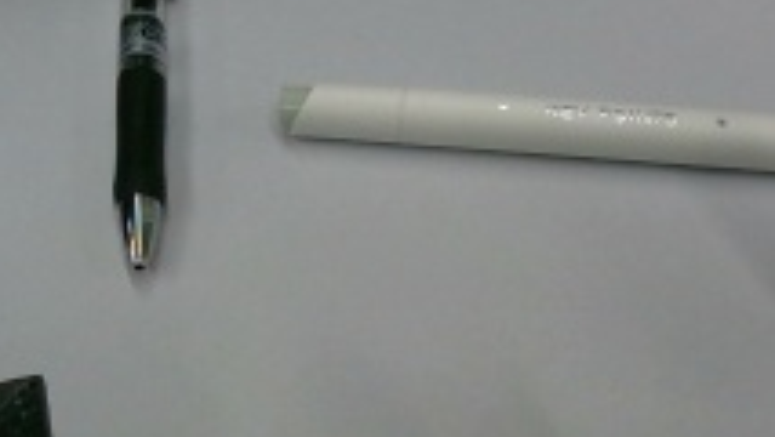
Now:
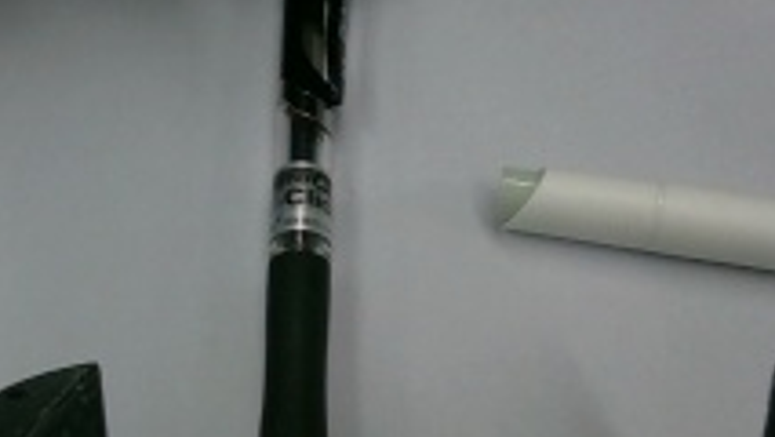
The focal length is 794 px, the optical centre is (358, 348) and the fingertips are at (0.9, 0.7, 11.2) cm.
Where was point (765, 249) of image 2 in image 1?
[487, 132]
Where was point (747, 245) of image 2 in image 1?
[473, 131]
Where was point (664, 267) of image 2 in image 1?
[414, 156]
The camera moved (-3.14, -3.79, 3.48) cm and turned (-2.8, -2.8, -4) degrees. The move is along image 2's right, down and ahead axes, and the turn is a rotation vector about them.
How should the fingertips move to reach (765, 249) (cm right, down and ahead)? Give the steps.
In image 1: (487, 132)
Lens distortion: small
Corrected for the turn = (487, 132) rotated by (2.8, 2.8, 4) degrees = (546, 99)
Shift in x = 546 - 765 = -219 px
Pixels from centre = 546 - 358 = 188 px
Depth = (focal length * move right - pixels from centre * move ahead) / shift = (794 * (-3.14) - 188 * 3.48) / (-219) = (-2493.16 - 654.24) / (-219) = -3147.4 / (-219) = 14.4 cm
Right of the camera = (x - centre x) * depth / focal length = (765 - 358) * 14.4 / 794 = 7.4 cm
Down from the camera = (y - centre y) * depth / focal length = (249 - 348) * 14.4 / 794 = -1.8 cm
From the fingertips = (right, down, depth) - fingertips = (7.4, -1.8, 14.4) - (0.9, 0.7, 11.2) = (6.5, -2.5, 3.2) cm
Is that point where the fingertips would close? no
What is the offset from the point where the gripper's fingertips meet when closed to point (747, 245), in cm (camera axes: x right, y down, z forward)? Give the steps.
In image 1: (473, 131)
Lens distortion: small
Corrected for the turn = (473, 131) rotated by (2.8, 2.8, 4) degrees = (532, 97)
Shift in x = 532 - 747 = -215 px
Pixels from centre = 532 - 358 = 174 px
Depth = (focal length * move right - pixels from centre * move ahead) / shift = (794 * (-3.14) - 174 * 3.48) / (-215) = (-2493.16 - 605.52) / (-215) = -3098.68 / (-215) = 14.4 cm
Right of the camera = (x - centre x) * depth / focal length = (747 - 358) * 14.4 / 794 = 7.1 cm
Down from the camera = (y - centre y) * depth / focal length = (245 - 348) * 14.4 / 794 = -1.9 cm
From the fingertips = (right, down, depth) - fingertips = (7.1, -1.9, 14.4) - (0.9, 0.7, 11.2) = (6.2, -2.6, 3.2) cm
Is that point where the fingertips would close? no
